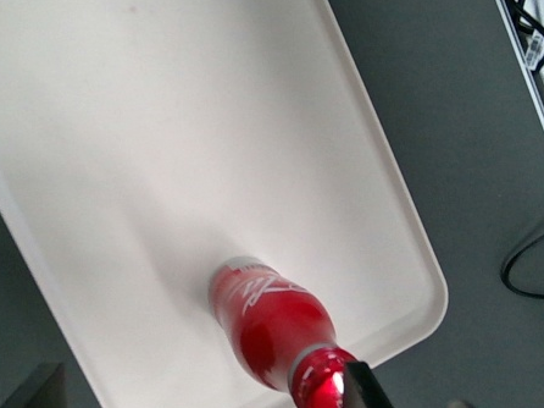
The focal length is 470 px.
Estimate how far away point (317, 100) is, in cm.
33.0
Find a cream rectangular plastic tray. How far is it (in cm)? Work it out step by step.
Position in the image: (148, 82)
Edge pixels: (15, 237), (352, 64)
Size in pixels = √((352 − 15)² + (237 − 64)²) = 379 px
Physical size ≈ 25.6 cm
Depth = focal length × physical size / size in pixels = 470 × 25.6 / 379 = 31.7 cm
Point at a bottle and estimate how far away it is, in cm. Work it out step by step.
Position in the image: (278, 329)
Edge pixels: (257, 380), (320, 304)
Size in pixels = √((320 − 257)² + (380 − 304)²) = 99 px
Physical size ≈ 5.0 cm
Depth = focal length × physical size / size in pixels = 470 × 5.0 / 99 = 23.7 cm
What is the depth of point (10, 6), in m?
0.29
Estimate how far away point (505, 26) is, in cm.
35.4
